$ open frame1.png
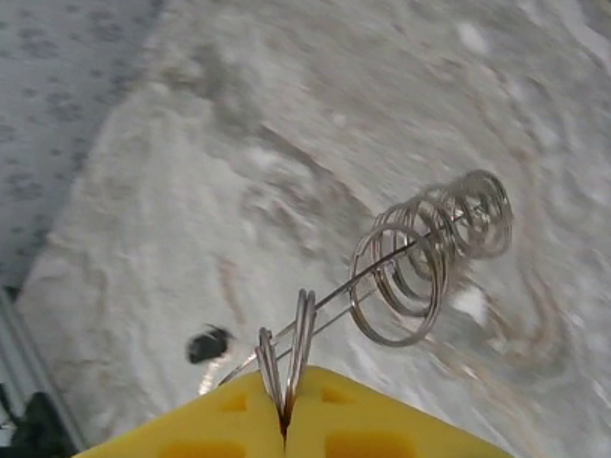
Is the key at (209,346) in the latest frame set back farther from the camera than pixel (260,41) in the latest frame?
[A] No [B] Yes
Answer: [A]
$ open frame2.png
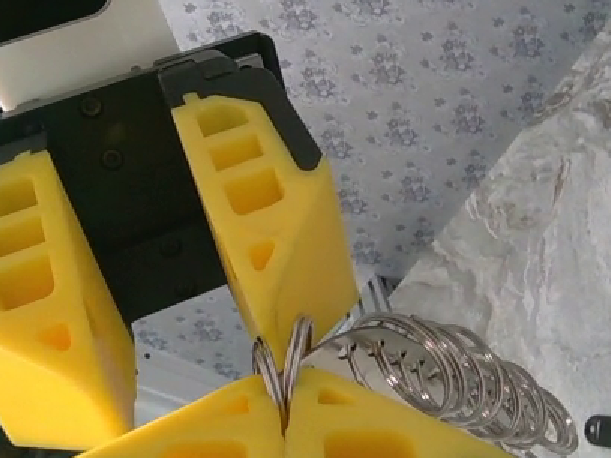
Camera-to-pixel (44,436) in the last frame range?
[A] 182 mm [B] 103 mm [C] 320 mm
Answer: [B]
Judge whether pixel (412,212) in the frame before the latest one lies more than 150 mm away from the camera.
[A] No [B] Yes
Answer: [B]
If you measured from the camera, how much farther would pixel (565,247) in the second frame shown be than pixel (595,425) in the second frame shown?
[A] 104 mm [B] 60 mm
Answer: [A]
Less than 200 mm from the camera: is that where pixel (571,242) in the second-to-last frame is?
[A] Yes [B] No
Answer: [B]
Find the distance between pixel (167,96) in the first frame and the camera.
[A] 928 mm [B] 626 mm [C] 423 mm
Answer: [B]
